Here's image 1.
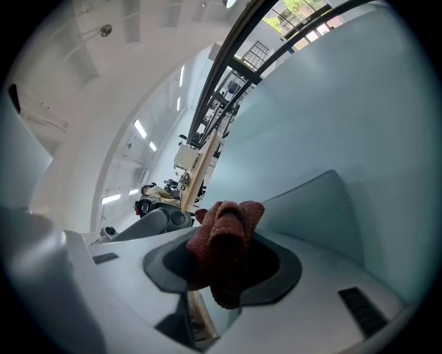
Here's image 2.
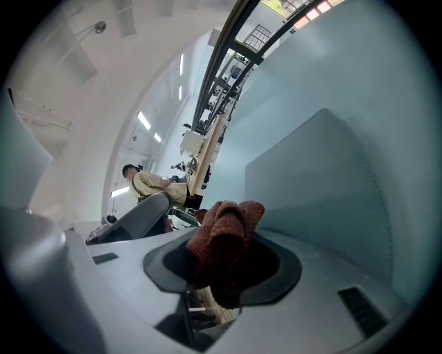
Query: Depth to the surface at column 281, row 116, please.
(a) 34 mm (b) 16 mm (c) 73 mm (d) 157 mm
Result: d
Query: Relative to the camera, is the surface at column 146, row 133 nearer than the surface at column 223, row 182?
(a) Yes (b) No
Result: b
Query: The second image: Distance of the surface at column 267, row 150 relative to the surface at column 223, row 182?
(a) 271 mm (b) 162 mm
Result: b
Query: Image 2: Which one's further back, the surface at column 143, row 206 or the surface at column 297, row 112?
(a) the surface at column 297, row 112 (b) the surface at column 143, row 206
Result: a
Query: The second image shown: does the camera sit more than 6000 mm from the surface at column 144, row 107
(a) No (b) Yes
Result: a
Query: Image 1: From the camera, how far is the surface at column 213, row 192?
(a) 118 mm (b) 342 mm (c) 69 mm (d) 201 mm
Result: b
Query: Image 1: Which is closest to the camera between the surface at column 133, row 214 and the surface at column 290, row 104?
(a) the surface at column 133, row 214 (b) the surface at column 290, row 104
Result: b
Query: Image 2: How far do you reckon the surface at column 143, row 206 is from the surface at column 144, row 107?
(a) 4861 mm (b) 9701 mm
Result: a
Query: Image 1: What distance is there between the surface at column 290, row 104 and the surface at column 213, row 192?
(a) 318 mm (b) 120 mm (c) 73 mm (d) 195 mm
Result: a
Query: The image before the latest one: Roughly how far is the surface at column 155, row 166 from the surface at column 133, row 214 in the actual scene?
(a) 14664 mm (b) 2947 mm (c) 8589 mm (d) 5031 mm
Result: b
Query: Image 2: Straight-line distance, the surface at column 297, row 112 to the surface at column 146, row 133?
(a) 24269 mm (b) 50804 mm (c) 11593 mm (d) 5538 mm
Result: d
